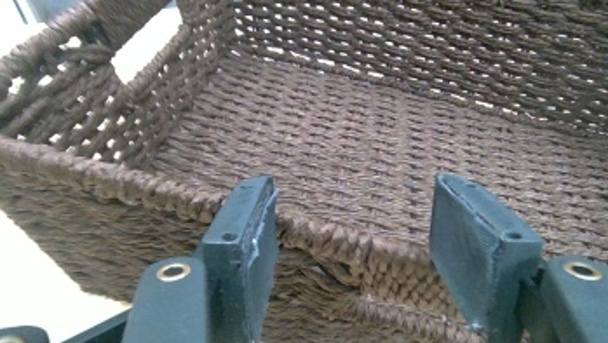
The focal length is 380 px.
Find the distance between the surface at (358, 9) and the camera. Reply in plain English. As far as I can tell, the surface at (358, 9) is 33.1 centimeters from the camera.
Need depth of the surface at (253, 101) from the camera. Reply in plain English. The distance from the camera to the surface at (253, 101) is 31.6 centimeters.
How far into the scene is the surface at (526, 79), counting from the camera? Reply in plain English. The distance from the camera to the surface at (526, 79) is 33.0 centimeters.
